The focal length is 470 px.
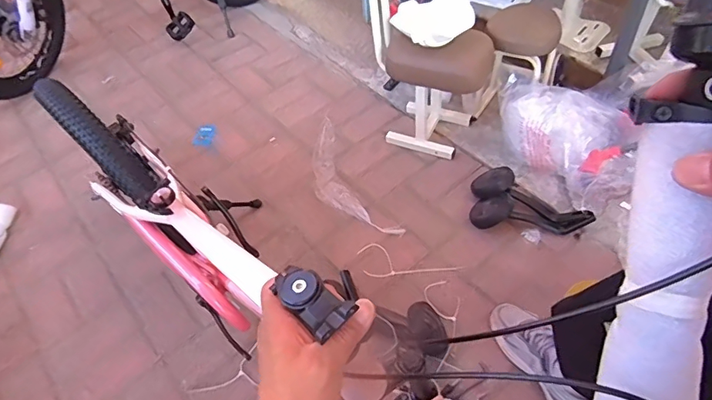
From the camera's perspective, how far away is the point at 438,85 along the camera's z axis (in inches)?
44.29

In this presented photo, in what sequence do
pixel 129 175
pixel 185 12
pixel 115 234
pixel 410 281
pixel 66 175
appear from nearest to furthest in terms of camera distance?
pixel 129 175 < pixel 410 281 < pixel 115 234 < pixel 66 175 < pixel 185 12

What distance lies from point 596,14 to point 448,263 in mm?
960

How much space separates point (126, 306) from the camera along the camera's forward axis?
3.515ft

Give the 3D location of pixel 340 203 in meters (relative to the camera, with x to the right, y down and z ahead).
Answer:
(-0.038, 0.009, 1.195)

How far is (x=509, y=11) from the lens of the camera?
123.8 cm

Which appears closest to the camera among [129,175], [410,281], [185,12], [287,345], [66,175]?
[287,345]

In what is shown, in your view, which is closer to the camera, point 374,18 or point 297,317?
point 297,317

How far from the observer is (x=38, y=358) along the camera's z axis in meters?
1.007

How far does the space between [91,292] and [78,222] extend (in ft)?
0.755

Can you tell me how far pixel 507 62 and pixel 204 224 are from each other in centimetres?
102.4

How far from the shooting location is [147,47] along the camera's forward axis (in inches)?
66.59

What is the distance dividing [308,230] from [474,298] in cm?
42.4

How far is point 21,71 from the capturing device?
1506 mm

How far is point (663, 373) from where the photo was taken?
309 millimetres

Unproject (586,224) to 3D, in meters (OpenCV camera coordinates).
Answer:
(0.526, 0.055, 1.069)

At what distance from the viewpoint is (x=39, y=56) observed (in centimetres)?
156.3

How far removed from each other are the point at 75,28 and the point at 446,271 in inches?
64.96

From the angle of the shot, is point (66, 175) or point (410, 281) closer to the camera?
point (410, 281)

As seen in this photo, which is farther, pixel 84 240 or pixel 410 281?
pixel 84 240

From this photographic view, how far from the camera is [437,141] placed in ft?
4.361

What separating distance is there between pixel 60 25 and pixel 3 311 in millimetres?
1008

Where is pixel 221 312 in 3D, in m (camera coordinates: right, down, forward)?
(-0.233, 0.196, 0.815)
